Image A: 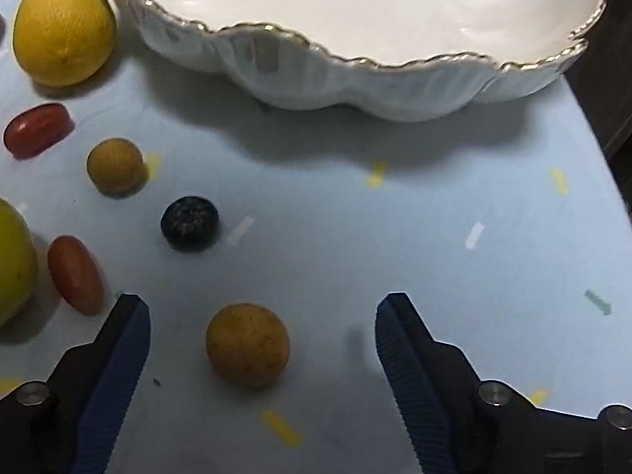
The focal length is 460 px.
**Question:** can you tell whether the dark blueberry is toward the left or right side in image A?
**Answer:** Left.

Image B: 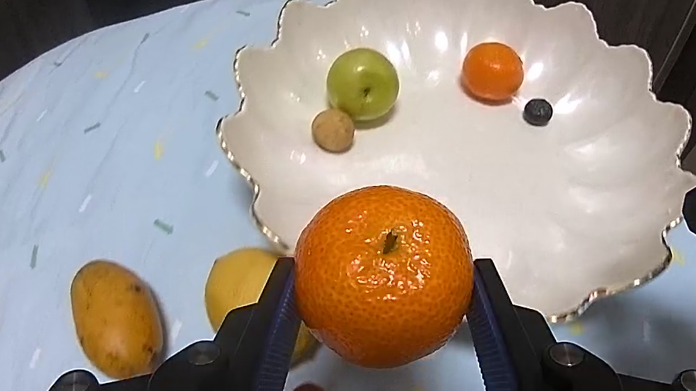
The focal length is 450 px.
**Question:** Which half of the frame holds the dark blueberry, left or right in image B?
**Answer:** Right.

